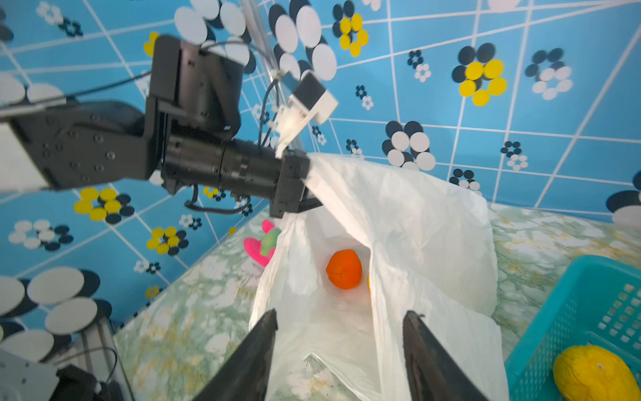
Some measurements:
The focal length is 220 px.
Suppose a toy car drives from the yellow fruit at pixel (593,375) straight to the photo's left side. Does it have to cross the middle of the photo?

Yes.

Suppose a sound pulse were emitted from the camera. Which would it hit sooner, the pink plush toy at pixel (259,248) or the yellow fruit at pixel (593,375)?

The yellow fruit.

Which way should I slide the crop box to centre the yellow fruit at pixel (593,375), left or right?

Right.

